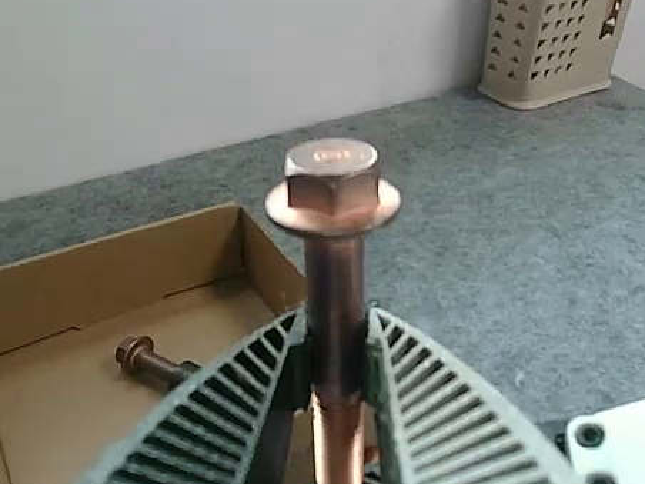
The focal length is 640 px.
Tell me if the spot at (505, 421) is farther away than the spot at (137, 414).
no
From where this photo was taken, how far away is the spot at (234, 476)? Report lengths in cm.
9.2 cm
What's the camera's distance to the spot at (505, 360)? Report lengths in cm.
35.4 cm
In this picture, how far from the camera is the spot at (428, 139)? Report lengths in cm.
57.1 cm
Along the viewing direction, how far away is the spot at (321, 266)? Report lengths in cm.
10.9 cm
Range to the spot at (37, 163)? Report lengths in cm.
46.2 cm
